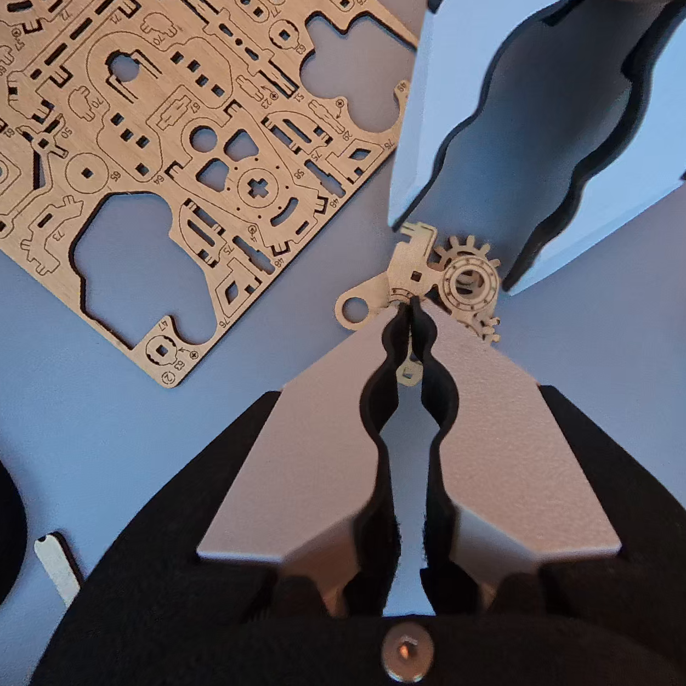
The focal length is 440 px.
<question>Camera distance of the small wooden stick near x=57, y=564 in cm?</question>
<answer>18.4 cm.</answer>
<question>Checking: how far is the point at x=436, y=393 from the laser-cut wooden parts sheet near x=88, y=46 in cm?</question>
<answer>Around 18.7 cm.</answer>
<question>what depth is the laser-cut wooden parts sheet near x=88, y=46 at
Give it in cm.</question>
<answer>Close to 18.4 cm.</answer>
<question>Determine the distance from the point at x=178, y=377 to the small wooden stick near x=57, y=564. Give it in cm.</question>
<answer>Just about 8.1 cm.</answer>
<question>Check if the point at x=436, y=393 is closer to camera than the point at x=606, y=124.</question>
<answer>yes</answer>
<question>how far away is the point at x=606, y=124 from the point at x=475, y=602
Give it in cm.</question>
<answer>The distance is about 20.1 cm.</answer>
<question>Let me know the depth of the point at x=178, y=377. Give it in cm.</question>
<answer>The depth is 18.0 cm.</answer>
